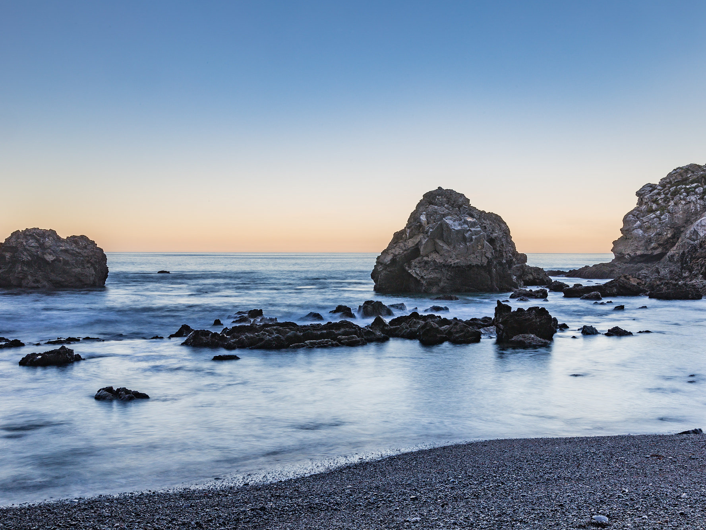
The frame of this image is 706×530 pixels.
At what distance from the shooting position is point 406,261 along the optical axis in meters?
43.7

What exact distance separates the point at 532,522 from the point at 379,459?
3.37m

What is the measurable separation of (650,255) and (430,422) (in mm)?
56330

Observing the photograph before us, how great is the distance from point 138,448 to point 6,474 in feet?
6.02

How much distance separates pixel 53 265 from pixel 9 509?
146ft

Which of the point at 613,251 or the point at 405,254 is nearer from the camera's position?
the point at 405,254

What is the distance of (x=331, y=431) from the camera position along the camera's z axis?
31.8ft

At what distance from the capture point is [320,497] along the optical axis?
5915 millimetres

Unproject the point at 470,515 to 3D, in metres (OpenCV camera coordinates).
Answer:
(1.19, 2.53, 5.00)

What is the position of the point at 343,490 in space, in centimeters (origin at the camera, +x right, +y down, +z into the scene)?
(-12, 277, 613)

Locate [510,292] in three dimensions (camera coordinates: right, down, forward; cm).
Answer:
(1405, 246, 4402)

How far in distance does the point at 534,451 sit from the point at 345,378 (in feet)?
25.7

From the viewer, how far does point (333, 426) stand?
10.0 m

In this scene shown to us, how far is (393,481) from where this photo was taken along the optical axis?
6.35 metres

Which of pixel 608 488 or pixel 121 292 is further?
pixel 121 292

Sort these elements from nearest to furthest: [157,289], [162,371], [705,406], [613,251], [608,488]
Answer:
1. [608,488]
2. [705,406]
3. [162,371]
4. [157,289]
5. [613,251]

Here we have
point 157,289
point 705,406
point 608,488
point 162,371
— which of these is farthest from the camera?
point 157,289

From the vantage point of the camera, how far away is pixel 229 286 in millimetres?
57267

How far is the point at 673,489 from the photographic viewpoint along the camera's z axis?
5.34m

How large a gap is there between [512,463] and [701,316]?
26655 millimetres

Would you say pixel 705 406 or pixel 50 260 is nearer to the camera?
pixel 705 406

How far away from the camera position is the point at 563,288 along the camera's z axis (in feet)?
142

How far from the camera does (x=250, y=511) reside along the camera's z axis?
5.56 metres
